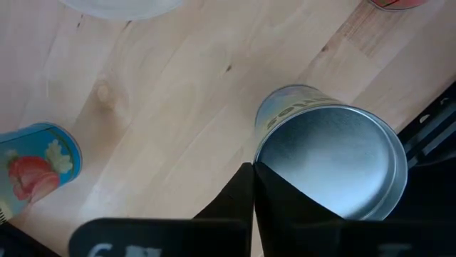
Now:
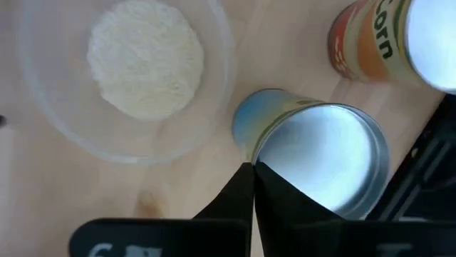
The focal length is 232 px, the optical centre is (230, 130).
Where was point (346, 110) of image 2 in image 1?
moved
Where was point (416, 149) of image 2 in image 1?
[427, 115]
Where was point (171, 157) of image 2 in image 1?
[143, 46]
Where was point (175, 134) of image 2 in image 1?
[154, 17]
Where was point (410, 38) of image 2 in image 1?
out of view
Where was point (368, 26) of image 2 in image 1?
out of view
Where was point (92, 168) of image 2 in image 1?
[48, 36]
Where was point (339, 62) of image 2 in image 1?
out of view
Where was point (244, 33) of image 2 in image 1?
out of view
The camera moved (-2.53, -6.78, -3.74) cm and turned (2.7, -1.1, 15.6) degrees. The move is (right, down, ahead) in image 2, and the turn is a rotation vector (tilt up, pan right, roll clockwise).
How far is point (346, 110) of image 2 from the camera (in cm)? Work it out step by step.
In image 1: it moved, so can't triangulate
Depth by eye ≈ 12.0 cm
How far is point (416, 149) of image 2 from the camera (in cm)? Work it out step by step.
In image 1: (427, 115)
Lens distortion: small
Corrected for the turn = (427, 115) rotated by (-2.7, 1.1, -15.6) degrees = (423, 72)
Parallax in y = 72 - 149 = -77 px
Pixels from centre = 72 - 130 = -58 px
Depth = (focal length * move down - pixels from centre * move ahead) / parallax = (232 * (-6.78) - (-58) * (-3.74)) / (-77) = (-1572.96 - 216.92) / (-77) = -1789.88 / (-77) = 23.2 cm
